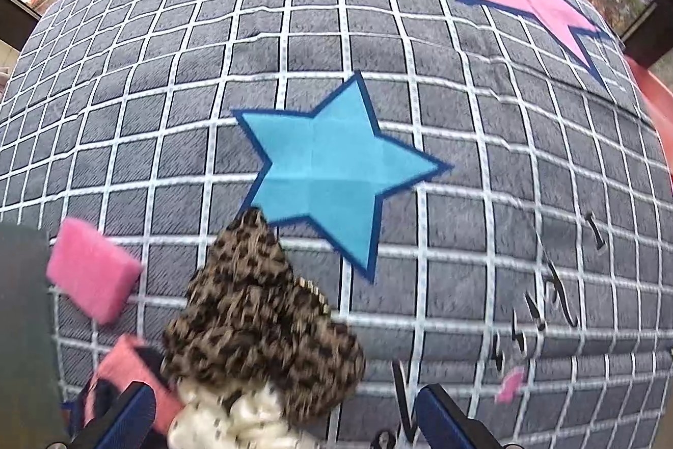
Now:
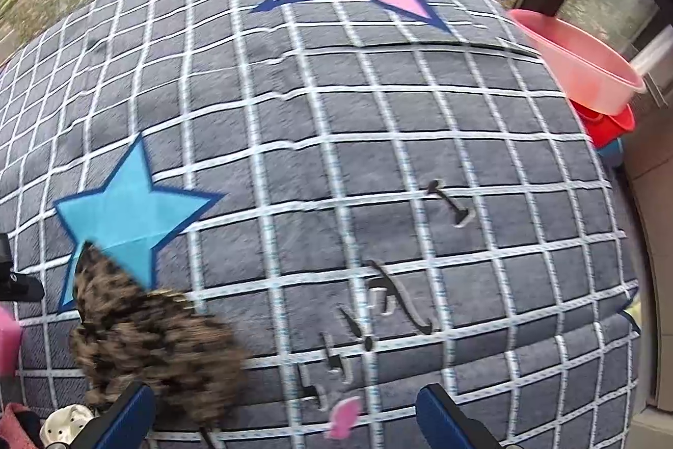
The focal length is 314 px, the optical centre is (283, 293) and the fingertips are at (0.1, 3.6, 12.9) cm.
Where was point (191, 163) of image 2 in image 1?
[418, 125]
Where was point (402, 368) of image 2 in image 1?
[554, 351]
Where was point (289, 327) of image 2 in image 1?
[495, 299]
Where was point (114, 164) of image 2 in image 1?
[326, 94]
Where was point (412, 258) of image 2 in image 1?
[571, 267]
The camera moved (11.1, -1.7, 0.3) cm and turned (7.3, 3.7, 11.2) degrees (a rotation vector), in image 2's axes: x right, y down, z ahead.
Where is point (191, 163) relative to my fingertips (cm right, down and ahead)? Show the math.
Match in image 1: (418, 125)
Lens distortion: too large to triangulate
Depth by eye ≈ 17.6 cm
Right of the camera ≈ -5.7 cm
Down from the camera ≈ -8.0 cm
From the fingertips = (right, down, depth) - fingertips = (-5.7, -8.0, 17.6) - (0.1, 3.6, 12.9) = (-5.8, -11.6, 4.7) cm
Between the fingers? no
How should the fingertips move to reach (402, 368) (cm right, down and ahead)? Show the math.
Match in image 1: (554, 351)
Lens distortion: too large to triangulate
Depth by eye ≈ 15.1 cm
Right of the camera ≈ 6.1 cm
Down from the camera ≈ 3.9 cm
From the fingertips = (right, down, depth) - fingertips = (6.1, 3.9, 15.1) - (0.1, 3.6, 12.9) = (6.0, 0.3, 2.2) cm
Between the fingers? no
